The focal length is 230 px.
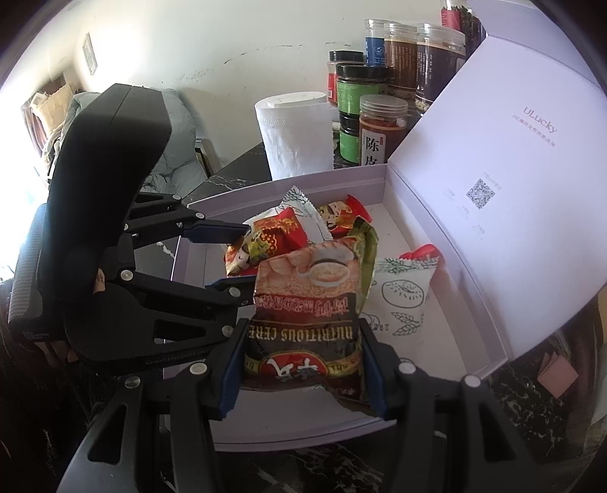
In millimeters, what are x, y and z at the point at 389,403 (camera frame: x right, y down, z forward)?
(28, 45, 61)

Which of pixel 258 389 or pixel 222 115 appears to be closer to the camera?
pixel 258 389

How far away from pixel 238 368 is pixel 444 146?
224 millimetres

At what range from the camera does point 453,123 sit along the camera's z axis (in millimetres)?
148

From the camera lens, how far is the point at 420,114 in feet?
0.666

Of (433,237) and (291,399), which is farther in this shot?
(433,237)

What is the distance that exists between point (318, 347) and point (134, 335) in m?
0.076

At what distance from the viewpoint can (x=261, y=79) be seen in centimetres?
42.9

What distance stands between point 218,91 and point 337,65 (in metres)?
0.477

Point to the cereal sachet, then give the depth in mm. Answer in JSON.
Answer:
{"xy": [304, 303], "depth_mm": 99}

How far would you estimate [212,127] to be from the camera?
2.153 ft

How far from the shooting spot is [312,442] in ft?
0.312

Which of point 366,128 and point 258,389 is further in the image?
point 366,128

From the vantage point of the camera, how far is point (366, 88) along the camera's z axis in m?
0.225

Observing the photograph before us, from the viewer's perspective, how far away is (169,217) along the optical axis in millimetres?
138

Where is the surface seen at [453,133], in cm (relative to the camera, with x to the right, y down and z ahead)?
(13.4, -11.4, 15.1)

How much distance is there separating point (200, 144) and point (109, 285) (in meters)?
0.882

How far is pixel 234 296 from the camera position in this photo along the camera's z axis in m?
0.125
